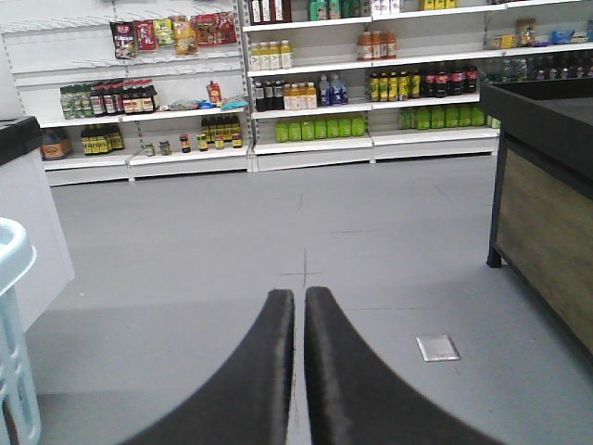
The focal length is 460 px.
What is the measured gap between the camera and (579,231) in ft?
4.135

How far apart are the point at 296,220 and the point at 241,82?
154.5 centimetres

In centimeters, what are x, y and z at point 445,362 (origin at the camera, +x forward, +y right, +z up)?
(144.8, 47.2, -48.5)

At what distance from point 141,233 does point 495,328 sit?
187.1cm

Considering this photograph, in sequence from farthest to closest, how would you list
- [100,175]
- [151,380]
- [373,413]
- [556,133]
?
[100,175] → [151,380] → [556,133] → [373,413]

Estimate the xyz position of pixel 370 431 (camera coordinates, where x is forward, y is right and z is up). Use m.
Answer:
(0.060, 0.010, -0.029)

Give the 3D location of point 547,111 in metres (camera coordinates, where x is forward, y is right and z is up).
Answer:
(1.242, 0.679, 0.260)

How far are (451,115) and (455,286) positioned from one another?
2048 mm

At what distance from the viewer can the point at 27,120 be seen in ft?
4.181

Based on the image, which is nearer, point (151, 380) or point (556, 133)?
point (556, 133)

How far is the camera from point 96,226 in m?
2.739

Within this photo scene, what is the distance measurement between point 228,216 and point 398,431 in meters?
2.694

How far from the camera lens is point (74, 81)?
3.638 m

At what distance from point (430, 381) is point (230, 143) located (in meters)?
2.602

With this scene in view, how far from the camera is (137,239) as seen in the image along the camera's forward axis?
99.08 inches

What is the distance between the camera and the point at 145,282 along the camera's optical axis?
6.777ft

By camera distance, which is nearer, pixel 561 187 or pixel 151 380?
pixel 561 187

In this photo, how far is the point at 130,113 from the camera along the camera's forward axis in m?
3.444

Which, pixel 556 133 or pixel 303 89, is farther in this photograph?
pixel 303 89

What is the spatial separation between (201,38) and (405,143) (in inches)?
67.61

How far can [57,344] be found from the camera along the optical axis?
169.4cm

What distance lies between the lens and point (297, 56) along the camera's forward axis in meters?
3.554

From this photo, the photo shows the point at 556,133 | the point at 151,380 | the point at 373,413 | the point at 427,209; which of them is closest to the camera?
the point at 373,413
